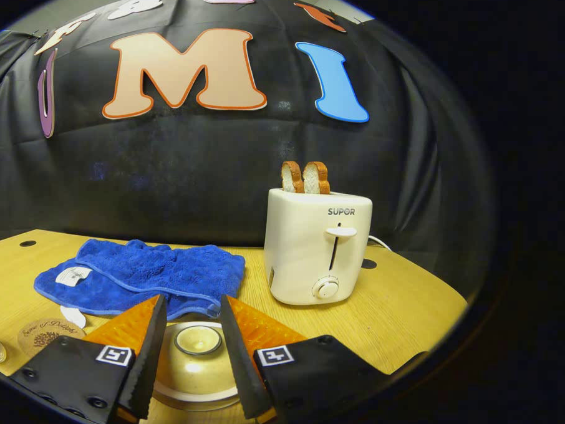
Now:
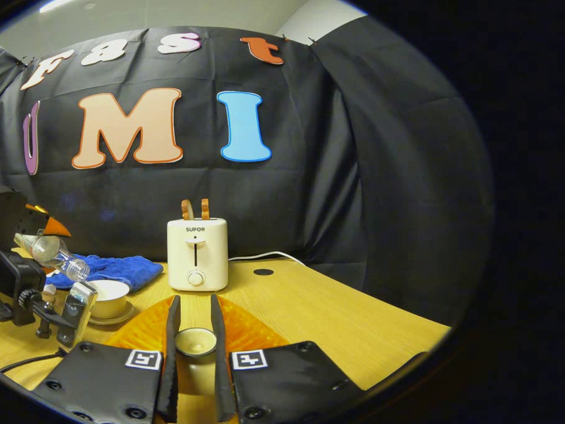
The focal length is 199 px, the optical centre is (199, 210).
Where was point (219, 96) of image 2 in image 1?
[298, 45]
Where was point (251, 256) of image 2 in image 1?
hidden
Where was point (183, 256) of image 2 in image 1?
[312, 254]
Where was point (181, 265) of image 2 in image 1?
[306, 269]
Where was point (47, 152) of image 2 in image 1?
[67, 107]
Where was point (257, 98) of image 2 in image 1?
[339, 56]
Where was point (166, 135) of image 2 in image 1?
[242, 76]
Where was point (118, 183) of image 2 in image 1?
[173, 136]
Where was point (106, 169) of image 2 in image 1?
[155, 118]
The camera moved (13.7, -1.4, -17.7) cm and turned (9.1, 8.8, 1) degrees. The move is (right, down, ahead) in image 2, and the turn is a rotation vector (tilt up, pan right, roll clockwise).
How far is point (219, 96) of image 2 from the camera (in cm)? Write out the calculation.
In image 1: (298, 45)
Lens distortion: too large to triangulate
Estimated depth: about 59.6 cm
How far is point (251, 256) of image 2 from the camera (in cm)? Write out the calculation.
In image 1: hidden, so can't triangulate
Estimated depth: about 63.1 cm
